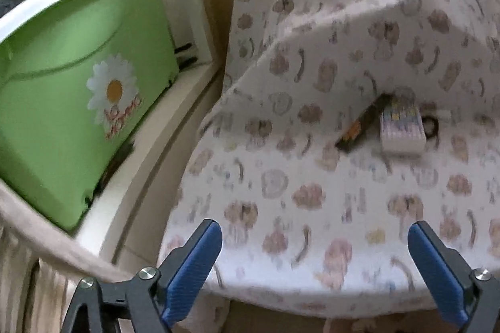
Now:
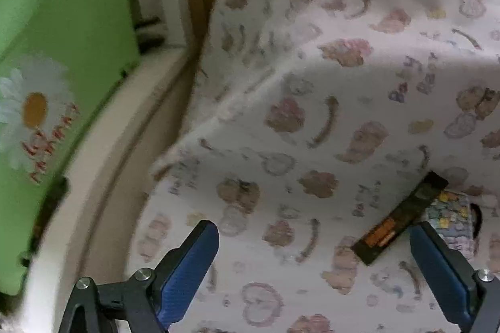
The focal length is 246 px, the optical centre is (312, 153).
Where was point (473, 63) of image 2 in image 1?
[370, 11]
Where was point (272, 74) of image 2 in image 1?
[269, 45]
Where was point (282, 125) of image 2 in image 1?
[278, 70]
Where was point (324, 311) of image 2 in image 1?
[318, 182]
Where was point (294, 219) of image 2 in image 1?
[295, 135]
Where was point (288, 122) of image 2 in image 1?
[281, 68]
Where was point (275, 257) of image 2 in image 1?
[283, 156]
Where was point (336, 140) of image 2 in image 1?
[309, 74]
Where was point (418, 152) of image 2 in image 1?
[365, 77]
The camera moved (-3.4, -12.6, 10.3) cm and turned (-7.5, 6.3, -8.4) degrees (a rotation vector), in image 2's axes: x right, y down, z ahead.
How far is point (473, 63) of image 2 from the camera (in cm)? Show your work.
Same point in image 1: (370, 11)
Lens distortion: too large to triangulate
Estimated depth: about 12.1 cm
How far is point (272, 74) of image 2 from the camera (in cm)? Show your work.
Same point in image 1: (269, 45)
Lens distortion: too large to triangulate
Estimated depth: about 15.0 cm
